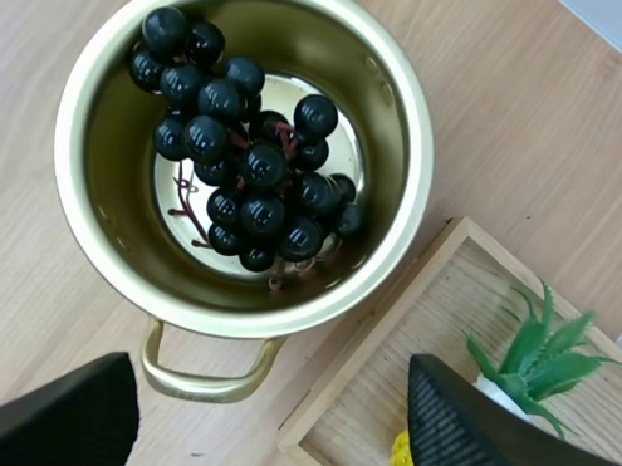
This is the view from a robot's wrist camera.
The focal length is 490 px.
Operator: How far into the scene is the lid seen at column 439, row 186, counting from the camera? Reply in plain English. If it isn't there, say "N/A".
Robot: N/A
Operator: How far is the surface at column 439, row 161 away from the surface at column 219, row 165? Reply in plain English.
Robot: They're about 137 mm apart.
